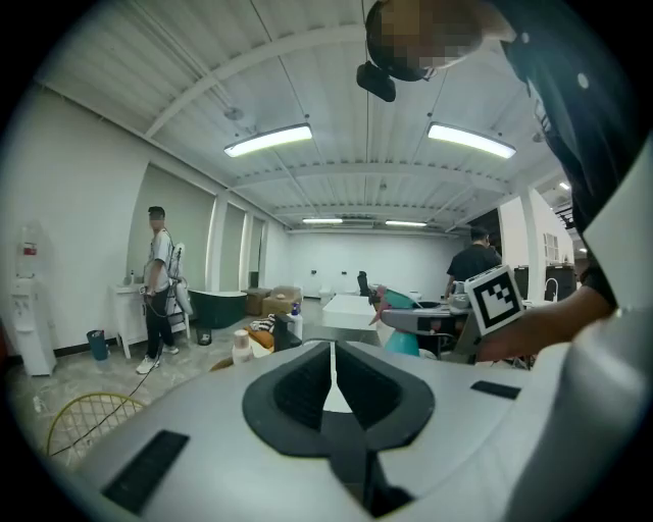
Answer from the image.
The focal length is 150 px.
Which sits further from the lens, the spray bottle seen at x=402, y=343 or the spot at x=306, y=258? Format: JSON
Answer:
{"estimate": "spot at x=306, y=258"}
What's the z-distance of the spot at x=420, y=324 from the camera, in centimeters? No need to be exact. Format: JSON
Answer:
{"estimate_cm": 18}
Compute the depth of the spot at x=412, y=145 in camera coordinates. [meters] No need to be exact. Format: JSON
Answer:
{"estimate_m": 1.64}
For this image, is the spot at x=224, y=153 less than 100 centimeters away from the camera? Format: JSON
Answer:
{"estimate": false}
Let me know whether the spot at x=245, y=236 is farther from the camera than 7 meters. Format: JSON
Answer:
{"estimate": false}
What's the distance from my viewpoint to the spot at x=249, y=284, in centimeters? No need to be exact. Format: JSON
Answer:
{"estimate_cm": 389}
